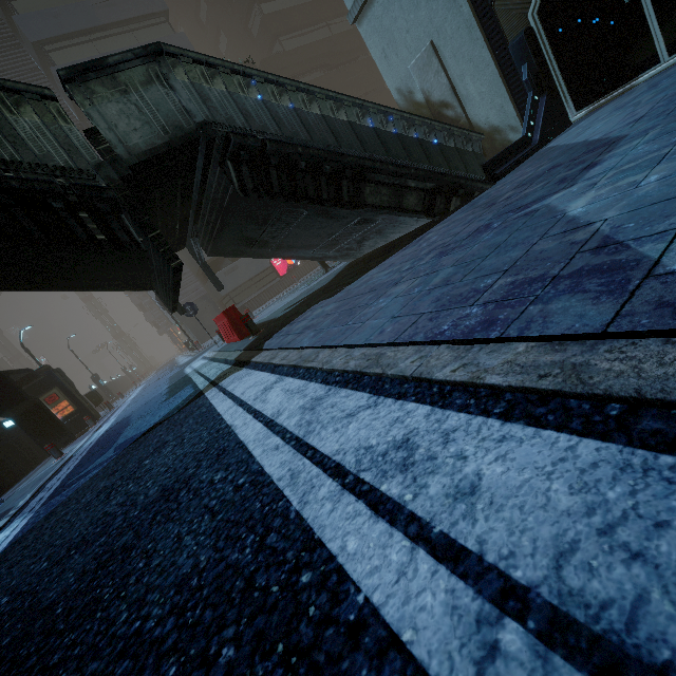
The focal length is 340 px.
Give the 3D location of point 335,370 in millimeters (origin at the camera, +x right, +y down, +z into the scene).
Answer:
(-20, 248, 2605)

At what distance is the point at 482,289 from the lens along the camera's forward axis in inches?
84.8

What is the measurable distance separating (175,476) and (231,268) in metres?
22.5

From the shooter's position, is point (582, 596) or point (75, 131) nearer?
point (582, 596)

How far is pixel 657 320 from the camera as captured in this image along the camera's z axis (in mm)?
1065

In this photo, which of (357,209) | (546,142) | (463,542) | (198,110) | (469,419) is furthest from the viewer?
(546,142)

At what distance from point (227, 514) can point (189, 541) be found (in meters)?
0.22

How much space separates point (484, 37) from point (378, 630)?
464 inches

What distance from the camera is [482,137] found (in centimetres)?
701

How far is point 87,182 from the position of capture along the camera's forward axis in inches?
158

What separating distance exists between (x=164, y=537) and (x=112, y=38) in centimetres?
3195

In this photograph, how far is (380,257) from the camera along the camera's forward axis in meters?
7.07

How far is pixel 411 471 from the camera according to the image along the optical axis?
1.19m

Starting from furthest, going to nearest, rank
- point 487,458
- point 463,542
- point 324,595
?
point 487,458
point 324,595
point 463,542

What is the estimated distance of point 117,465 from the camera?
14.3 ft

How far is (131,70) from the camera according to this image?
4.30 m

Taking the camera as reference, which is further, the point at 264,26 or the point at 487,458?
the point at 264,26

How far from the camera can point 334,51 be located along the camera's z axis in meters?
28.4

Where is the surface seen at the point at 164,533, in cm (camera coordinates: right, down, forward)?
(-97, 110, 189)

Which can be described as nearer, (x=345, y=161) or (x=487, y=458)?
(x=487, y=458)

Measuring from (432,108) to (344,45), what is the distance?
2576 cm

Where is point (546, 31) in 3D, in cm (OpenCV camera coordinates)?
(471, -692, 762)

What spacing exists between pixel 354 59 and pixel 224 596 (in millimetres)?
39645
